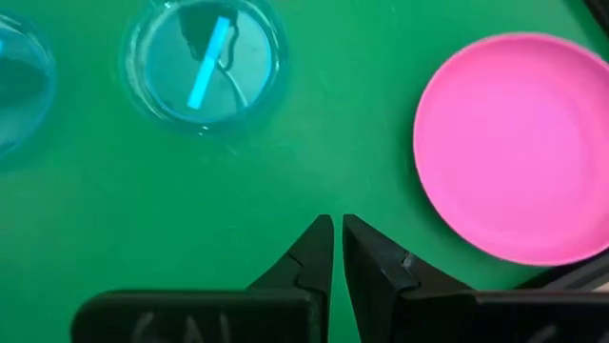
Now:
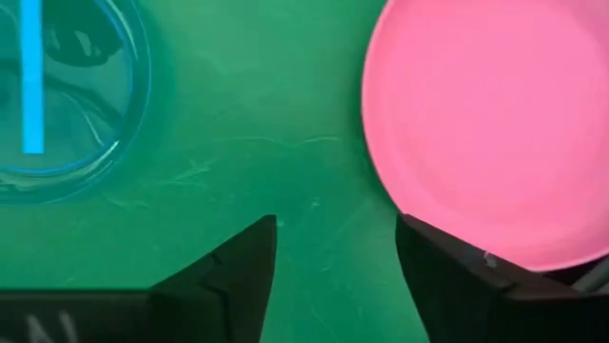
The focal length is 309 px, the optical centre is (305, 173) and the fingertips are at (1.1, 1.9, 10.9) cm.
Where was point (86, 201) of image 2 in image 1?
[213, 145]
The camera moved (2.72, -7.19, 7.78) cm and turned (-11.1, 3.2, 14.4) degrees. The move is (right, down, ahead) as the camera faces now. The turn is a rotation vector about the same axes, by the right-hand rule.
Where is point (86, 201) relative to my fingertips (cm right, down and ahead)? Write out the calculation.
Match in image 1: (213, 145)
Lens distortion: small
With the camera's turn undone = (213, 145) rotated by (11.1, -3.2, -14.4) degrees = (179, 110)
Disparity in x = 179 - 86 = 93 px
Pixels from centre = 179 - 305 = -126 px
Depth = (focal length * move right - pixels from centre * move ahead) / disparity = (309 * 2.72 - (-126) * 7.78) / 93 = (840.48 - (-980.28)) / 93 = 1820.76 / 93 = 19.6 cm
Right of the camera ≈ -14.2 cm
Down from the camera ≈ 1.8 cm
From the fingertips = (right, down, depth) - fingertips = (-14.2, 1.8, 19.6) - (1.1, 1.9, 10.9) = (-15.3, -0.1, 8.7) cm
Between the fingers? no
